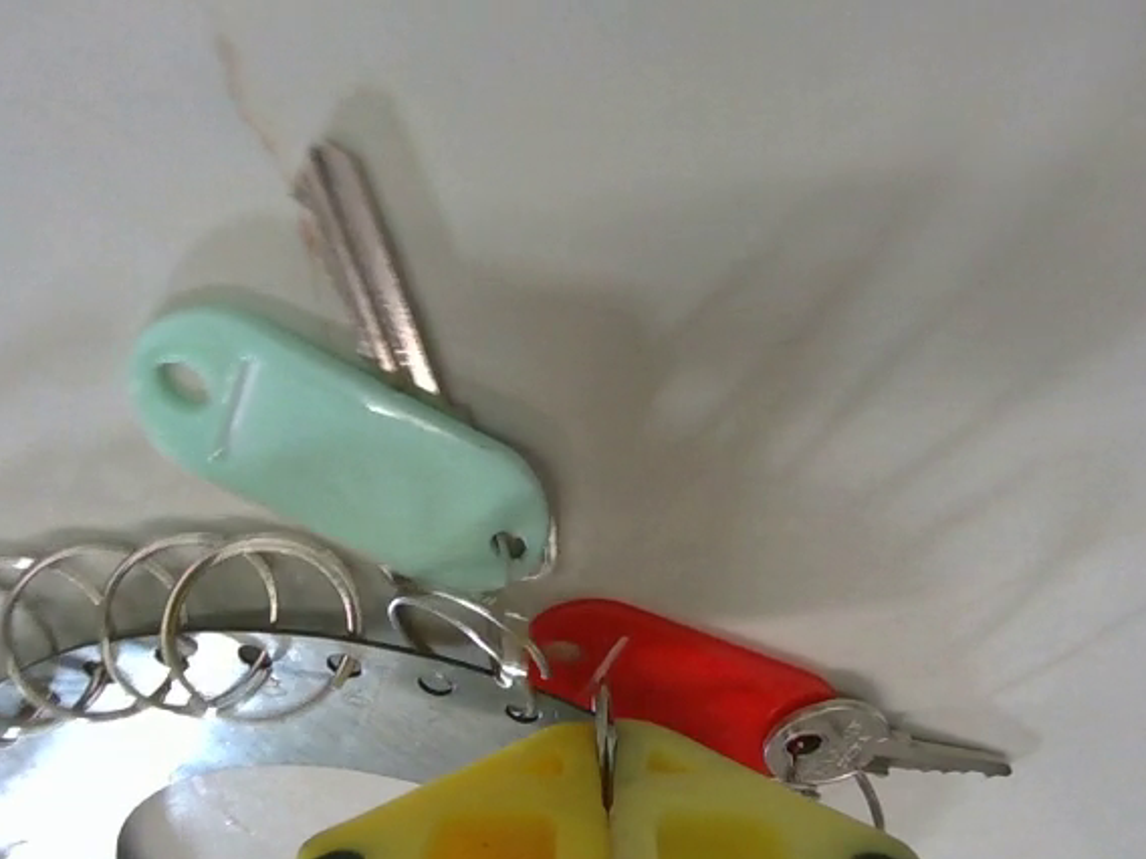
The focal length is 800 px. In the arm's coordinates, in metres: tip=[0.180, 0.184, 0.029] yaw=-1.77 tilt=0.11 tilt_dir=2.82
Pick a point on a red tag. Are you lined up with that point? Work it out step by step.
Red tag: pixel (684, 680)
Spot straight below the gripper: (609, 681)
Gap right in the image: about 0.010 m
Gap up in the image: about 0.000 m
Image right, in the arm's axes = (cos(yaw), sin(yaw)) = (cos(-1.77), sin(-1.77)) = (-0.198, -0.980)
Image up, in the arm's axes = (-sin(yaw), cos(yaw)) = (0.980, -0.198)
Move = gap right * image right + gap up * image up = 0.010 * (-0.198, -0.980) + 0.000 * (0.980, -0.198) = (-0.002, -0.010) m
Goal = tip + move = (0.180, 0.184) + (-0.002, -0.010) = (0.178, 0.174) m
Distance to move = sqrt((-0.002)^2 + (-0.010)^2) = 0.010 m
Lined up (within 0.02 m)? 0.010 < 0.02, so yes
